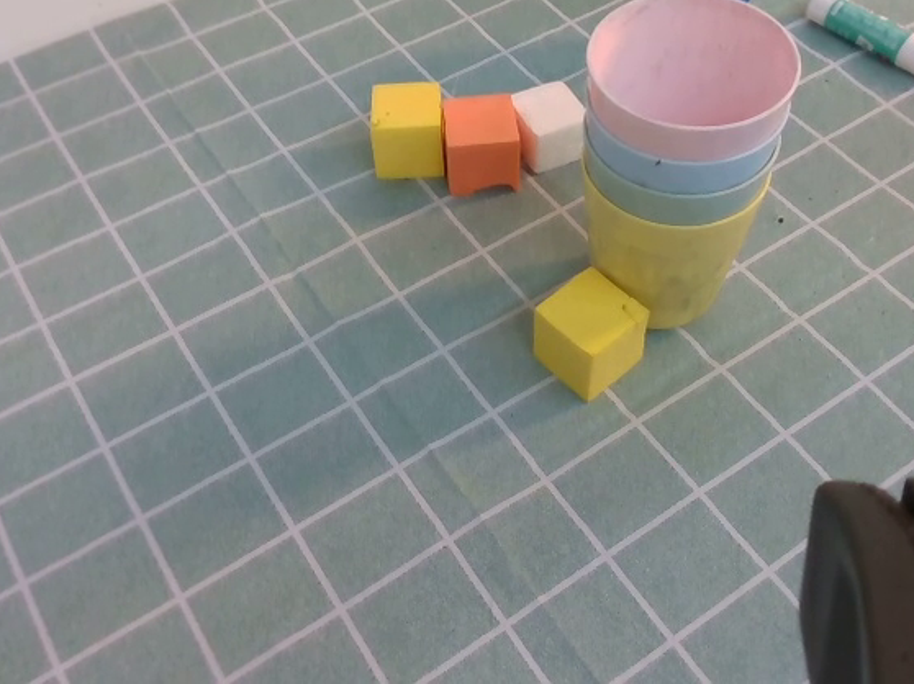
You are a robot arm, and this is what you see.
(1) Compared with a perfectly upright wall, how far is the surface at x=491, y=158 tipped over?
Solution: about 1 deg
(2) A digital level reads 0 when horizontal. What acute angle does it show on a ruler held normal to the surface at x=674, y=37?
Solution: about 10 deg
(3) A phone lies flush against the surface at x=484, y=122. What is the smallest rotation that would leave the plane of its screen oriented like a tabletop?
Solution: about 1 deg
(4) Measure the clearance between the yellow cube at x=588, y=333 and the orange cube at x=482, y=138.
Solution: about 9.3 centimeters
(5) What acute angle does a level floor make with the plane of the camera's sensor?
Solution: about 37 deg
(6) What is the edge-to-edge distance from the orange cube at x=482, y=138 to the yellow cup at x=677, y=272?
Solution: about 8.4 centimeters
